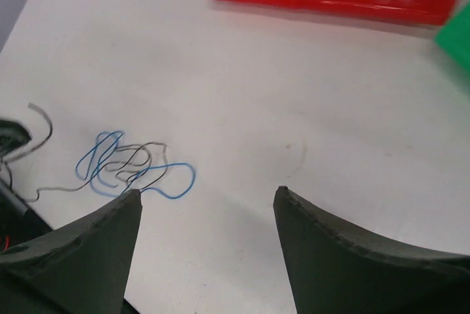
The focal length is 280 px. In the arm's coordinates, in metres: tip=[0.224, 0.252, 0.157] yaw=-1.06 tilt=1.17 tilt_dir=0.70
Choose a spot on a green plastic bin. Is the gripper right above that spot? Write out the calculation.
Green plastic bin: pixel (462, 36)
Where the gripper would land: (267, 205)
Gap right in the image ≈ 0.166 m
Gap up in the image ≈ 0.121 m
Image right, in the arm's axes = (cos(yaw), sin(yaw)) = (cos(-1.06), sin(-1.06)) = (0.489, -0.872)
Image up, in the arm's axes = (-sin(yaw), cos(yaw)) = (0.872, 0.489)
Move = gap right · image right + gap up · image up = 0.166 · (0.489, -0.872) + 0.121 · (0.872, 0.489) = (0.187, -0.086) m
Target = tip + move = (0.224, 0.252) + (0.187, -0.086) = (0.411, 0.166) m
Length of the move = √(0.187² + (-0.086)²) = 0.206 m
Lined up (within 0.02 m)? 0.206 ≥ 0.02, so no
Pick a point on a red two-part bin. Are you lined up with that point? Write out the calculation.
Red two-part bin: pixel (423, 16)
Where the gripper would land: (267, 205)
Gap right in the image ≈ 0.152 m
Gap up in the image ≈ 0.158 m
Image right, in the arm's axes = (cos(yaw), sin(yaw)) = (cos(-1.06), sin(-1.06)) = (0.489, -0.872)
Image up, in the arm's axes = (-sin(yaw), cos(yaw)) = (0.872, 0.489)
Move = gap right · image right + gap up · image up = 0.152 · (0.489, -0.872) + 0.158 · (0.872, 0.489) = (0.212, -0.055) m
Target = tip + move = (0.224, 0.252) + (0.212, -0.055) = (0.436, 0.197) m
Length of the move = √(0.212² + (-0.055)²) = 0.219 m
Lined up (within 0.02 m)? 0.219 ≥ 0.02, so no
